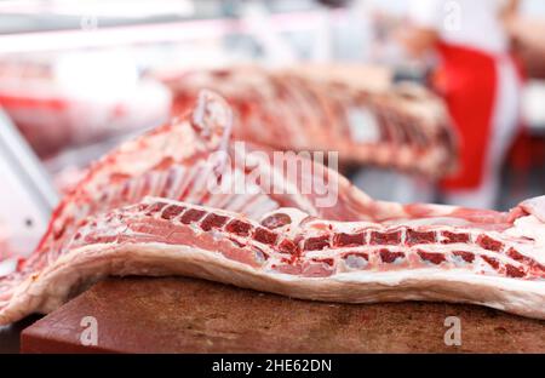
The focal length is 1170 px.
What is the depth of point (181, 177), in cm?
173.2
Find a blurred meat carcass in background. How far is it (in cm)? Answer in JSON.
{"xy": [332, 113], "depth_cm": 289.2}
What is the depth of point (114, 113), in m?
2.660
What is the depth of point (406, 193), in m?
3.199
